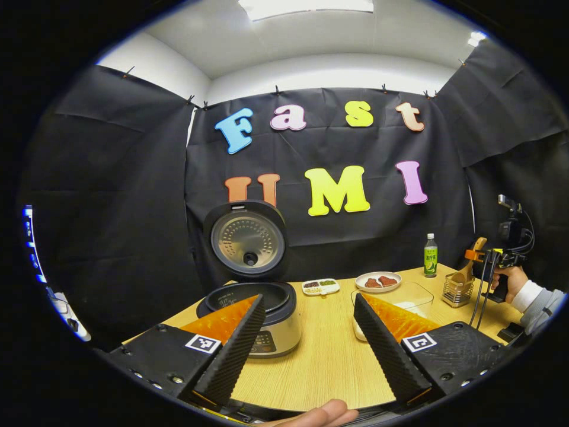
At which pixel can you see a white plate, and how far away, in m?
(378, 281), 0.655 m

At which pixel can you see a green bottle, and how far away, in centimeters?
[430,256], 57.0 centimeters

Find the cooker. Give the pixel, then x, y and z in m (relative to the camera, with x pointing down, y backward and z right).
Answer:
(284,331), at (0.249, -0.292, -0.010)

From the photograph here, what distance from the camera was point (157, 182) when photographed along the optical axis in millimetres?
869

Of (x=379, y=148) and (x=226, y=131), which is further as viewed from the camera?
(x=226, y=131)

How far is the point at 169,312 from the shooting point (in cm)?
76.2

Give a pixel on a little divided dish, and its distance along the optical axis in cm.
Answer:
(320,287), 71.4 cm

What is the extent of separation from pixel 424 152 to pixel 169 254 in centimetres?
162.1

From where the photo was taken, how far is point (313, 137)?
1.015m

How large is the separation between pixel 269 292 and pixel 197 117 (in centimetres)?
135.5

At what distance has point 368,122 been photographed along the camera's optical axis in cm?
96.8

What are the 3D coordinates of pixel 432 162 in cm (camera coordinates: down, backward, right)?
(-36.9, -85.4, 88.8)

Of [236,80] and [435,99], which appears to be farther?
[236,80]

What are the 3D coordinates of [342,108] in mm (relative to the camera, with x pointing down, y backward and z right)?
(-765, -998, 339)

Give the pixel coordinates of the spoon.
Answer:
(467, 267)

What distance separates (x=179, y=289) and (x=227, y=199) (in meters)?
0.651

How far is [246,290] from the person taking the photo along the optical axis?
468 millimetres

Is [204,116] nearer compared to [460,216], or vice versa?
[460,216]

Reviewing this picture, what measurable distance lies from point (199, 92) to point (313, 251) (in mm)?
1823

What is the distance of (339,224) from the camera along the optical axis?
0.953 meters

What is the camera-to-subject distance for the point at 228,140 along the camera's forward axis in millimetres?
1089

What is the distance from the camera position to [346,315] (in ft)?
1.499

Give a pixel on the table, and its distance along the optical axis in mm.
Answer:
(327, 356), 284 mm
